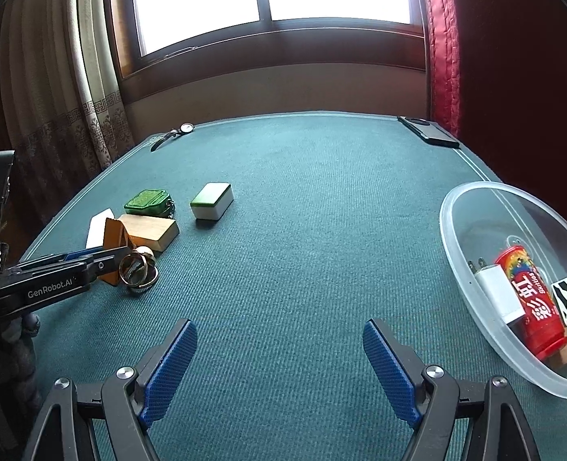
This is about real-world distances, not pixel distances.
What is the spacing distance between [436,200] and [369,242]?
11.3cm

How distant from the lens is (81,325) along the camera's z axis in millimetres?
154

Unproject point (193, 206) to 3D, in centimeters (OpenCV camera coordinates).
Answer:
(-8.7, -2.4, 23.4)

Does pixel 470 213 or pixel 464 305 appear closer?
pixel 464 305

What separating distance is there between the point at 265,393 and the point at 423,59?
0.830m

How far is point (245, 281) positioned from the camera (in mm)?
177

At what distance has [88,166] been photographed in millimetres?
729

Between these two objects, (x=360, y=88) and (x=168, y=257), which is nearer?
(x=168, y=257)

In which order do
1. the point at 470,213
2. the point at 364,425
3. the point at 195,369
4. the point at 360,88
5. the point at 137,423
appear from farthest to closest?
the point at 360,88, the point at 470,213, the point at 195,369, the point at 364,425, the point at 137,423

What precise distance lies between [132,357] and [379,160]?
0.345 meters

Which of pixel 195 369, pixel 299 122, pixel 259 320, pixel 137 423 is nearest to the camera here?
pixel 137 423

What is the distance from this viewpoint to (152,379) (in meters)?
0.063

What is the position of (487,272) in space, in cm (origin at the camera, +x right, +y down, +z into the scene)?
(14.1, 2.5, 12.9)

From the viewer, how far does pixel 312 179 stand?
281 millimetres

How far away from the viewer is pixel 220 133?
0.477 metres

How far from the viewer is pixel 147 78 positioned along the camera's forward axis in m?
0.677

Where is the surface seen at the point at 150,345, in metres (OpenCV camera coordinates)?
(-0.092, 0.076, 0.141)

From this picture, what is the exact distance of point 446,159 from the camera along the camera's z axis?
323mm

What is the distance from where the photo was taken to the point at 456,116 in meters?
0.407

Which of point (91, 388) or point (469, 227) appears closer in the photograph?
point (91, 388)

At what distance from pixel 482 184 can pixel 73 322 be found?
42.0 centimetres

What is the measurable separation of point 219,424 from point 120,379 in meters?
0.072

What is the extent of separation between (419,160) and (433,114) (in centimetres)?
35.9
